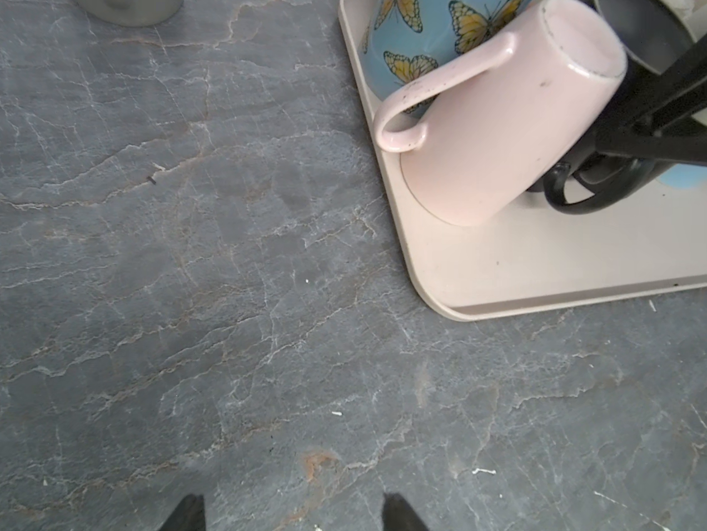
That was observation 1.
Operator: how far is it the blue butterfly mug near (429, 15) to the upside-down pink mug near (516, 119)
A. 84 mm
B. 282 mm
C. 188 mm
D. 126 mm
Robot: A
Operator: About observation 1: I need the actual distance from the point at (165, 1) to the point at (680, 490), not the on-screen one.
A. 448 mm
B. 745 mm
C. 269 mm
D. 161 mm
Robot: A
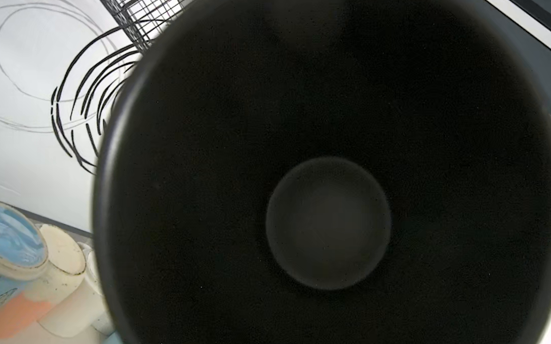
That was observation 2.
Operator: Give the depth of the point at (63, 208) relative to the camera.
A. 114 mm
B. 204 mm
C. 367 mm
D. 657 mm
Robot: D
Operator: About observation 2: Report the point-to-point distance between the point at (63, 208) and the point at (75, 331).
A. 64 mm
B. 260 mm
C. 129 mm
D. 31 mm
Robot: B
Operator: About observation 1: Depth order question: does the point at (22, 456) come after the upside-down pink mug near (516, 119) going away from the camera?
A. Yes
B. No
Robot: B
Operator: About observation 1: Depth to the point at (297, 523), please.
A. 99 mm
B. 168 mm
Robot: B
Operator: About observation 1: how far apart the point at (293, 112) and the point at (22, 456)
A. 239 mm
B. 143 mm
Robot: A
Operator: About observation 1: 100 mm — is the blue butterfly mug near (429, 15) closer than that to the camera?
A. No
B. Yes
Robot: A
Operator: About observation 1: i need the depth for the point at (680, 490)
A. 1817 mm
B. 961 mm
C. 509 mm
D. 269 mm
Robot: D
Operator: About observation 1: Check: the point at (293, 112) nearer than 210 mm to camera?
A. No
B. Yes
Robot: A
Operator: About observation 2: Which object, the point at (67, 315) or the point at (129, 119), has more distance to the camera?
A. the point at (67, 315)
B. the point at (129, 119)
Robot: A
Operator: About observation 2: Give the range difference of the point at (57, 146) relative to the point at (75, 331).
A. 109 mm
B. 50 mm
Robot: A
